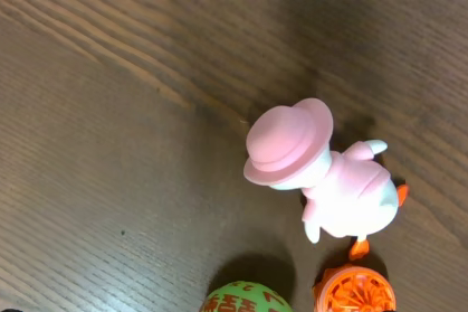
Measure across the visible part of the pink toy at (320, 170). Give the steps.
Physical span ≈ 10.3 cm
Endpoints: (258, 121), (388, 223)
Apparent span = √((388 − 258)² + (223 − 121)²) = 165 px
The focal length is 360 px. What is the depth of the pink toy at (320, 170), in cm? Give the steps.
Distance from the camera = focal length × physical span / apparent span = 360 × 10.3 / 165 = 22.5 cm
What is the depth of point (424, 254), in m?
0.266
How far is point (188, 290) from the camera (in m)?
0.269
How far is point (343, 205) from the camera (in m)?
0.226
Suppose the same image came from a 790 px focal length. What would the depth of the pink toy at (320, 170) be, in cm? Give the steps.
Distance from the camera = focal length × physical span / apparent span = 790 × 10.3 / 165 = 49.3 cm
